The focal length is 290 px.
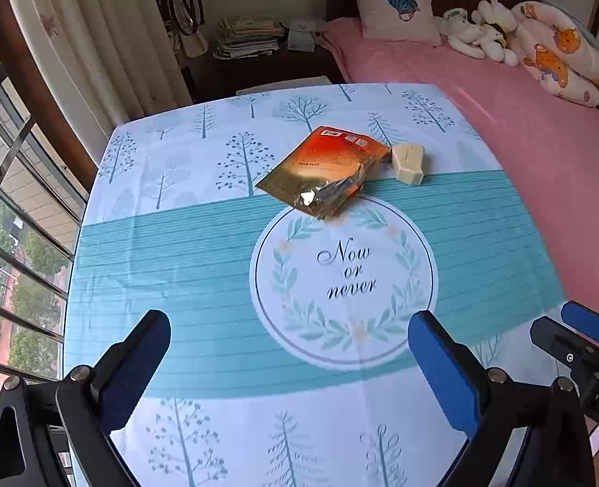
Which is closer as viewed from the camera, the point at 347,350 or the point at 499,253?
the point at 347,350

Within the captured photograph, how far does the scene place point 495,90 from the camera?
750mm

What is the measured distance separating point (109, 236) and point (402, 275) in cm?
37.2

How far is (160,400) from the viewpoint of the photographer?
0.231 metres

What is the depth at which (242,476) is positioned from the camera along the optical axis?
0.198m

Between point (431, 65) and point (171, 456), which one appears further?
point (431, 65)

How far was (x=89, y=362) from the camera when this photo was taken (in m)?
0.244

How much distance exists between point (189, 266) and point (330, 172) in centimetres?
19.6

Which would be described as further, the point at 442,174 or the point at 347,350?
the point at 442,174

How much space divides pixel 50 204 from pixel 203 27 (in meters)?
0.937

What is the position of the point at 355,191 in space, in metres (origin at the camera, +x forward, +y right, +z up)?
(0.347, 0.070, 0.065)

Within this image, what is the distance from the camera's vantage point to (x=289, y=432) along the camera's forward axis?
221mm

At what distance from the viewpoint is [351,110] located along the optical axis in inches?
17.00

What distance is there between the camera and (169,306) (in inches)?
11.07

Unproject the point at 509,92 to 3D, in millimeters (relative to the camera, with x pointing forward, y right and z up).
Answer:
(754, 816, 559)

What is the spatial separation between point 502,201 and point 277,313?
0.352 m

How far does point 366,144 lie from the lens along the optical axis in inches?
14.04
